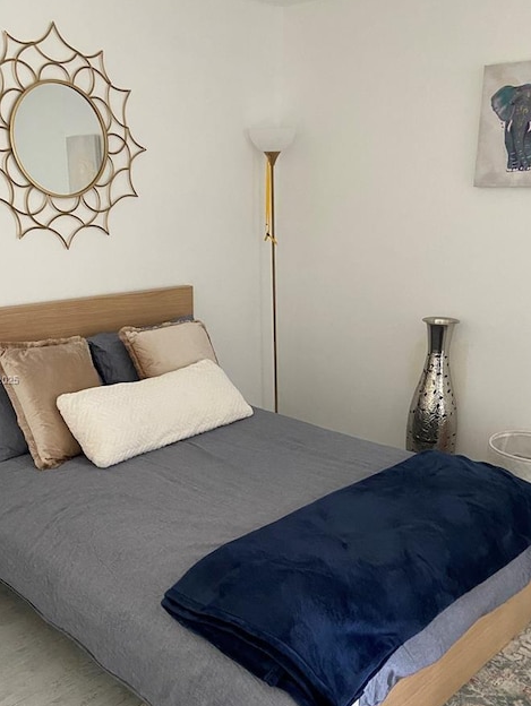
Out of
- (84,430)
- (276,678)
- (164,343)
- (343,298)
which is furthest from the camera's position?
(343,298)

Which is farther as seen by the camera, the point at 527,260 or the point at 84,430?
the point at 527,260

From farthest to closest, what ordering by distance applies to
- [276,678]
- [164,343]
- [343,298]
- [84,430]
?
1. [343,298]
2. [164,343]
3. [84,430]
4. [276,678]

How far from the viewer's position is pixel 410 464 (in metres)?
2.80

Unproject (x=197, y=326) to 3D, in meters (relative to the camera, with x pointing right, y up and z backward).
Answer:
(-0.33, 0.13, -3.66)

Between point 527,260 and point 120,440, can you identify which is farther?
point 527,260

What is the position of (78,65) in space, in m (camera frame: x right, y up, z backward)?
(-0.82, 1.27, -3.37)

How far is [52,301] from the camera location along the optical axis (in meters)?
3.42

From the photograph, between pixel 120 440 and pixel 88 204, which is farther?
pixel 88 204

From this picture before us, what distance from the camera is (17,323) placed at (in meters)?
3.27

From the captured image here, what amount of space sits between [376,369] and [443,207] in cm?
92

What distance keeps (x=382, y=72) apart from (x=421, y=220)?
0.76m

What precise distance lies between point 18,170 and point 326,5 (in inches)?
74.5

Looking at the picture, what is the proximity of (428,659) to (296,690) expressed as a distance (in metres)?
0.48

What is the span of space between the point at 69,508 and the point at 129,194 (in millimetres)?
1725

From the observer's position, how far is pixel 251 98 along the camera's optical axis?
4.18m

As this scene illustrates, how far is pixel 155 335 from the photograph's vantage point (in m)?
3.44

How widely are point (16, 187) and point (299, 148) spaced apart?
5.59 feet

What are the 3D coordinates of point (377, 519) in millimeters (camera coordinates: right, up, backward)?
(343, -512, -2332)

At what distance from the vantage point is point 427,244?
385 cm

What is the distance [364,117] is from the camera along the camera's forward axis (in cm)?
399

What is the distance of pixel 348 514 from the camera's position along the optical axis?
2.37 m

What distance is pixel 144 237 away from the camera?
378 centimetres
